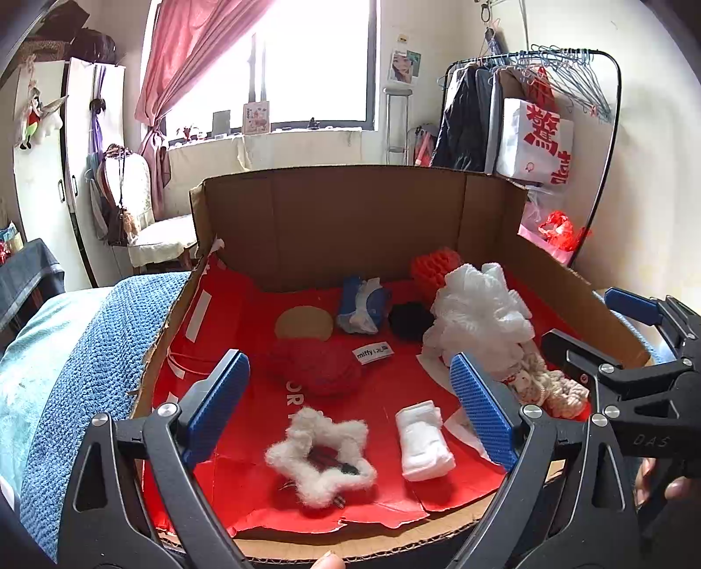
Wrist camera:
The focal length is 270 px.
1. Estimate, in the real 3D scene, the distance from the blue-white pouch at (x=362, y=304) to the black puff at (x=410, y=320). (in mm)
47 millimeters
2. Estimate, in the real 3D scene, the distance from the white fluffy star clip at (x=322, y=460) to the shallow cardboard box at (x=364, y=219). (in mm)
221 millimeters
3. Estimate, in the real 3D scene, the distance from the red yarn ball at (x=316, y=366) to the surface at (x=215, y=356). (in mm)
80 millimeters
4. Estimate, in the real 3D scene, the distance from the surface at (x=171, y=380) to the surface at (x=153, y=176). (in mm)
1928 millimeters
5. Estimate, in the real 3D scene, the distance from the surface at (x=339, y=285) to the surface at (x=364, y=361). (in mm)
126 millimeters
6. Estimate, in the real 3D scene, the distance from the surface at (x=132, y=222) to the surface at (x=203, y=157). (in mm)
666 millimeters
